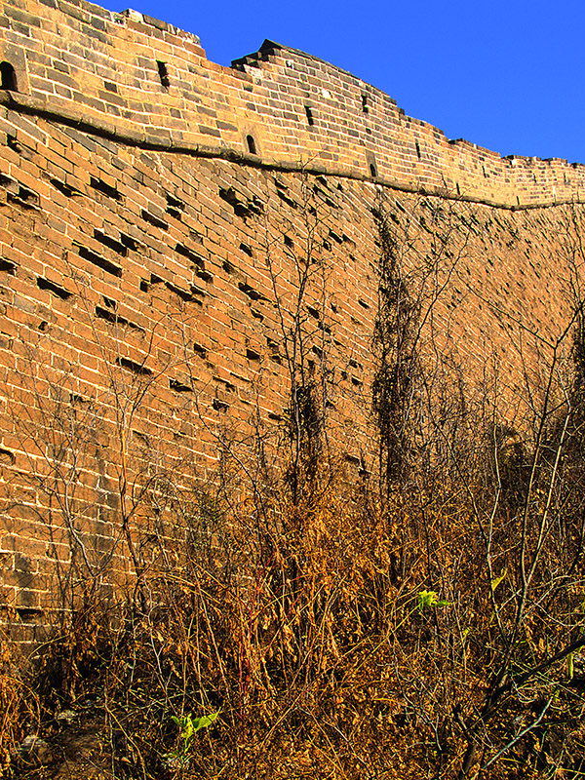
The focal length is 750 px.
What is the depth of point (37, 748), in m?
3.61
